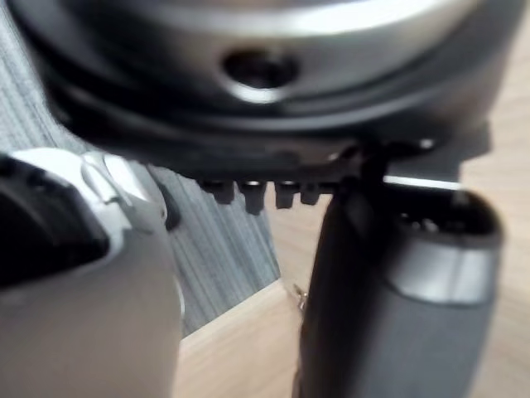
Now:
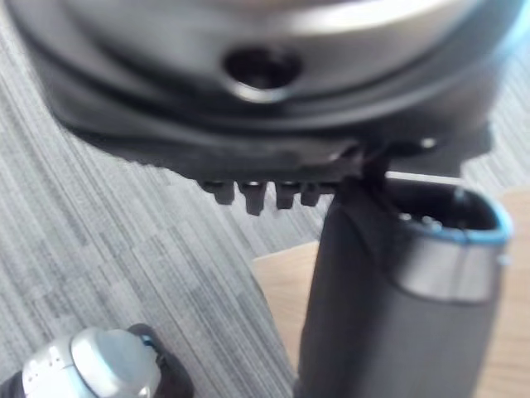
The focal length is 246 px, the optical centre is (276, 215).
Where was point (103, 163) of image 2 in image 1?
out of view
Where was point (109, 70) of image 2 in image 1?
moved
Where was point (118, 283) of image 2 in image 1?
hidden
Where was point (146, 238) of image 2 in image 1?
hidden
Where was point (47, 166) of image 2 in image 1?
out of view
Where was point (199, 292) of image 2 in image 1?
hidden
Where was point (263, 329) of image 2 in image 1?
hidden
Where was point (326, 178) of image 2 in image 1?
on the gripper
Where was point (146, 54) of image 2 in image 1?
moved
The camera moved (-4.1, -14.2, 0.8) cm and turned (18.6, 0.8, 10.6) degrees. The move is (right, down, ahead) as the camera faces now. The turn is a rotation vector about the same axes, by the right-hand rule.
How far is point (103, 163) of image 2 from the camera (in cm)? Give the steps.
In image 1: out of view, so can't triangulate
Estimated depth ≈ 53.0 cm
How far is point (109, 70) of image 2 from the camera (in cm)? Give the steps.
In image 1: it moved, so can't triangulate
Estimated depth ≈ 4.0 cm
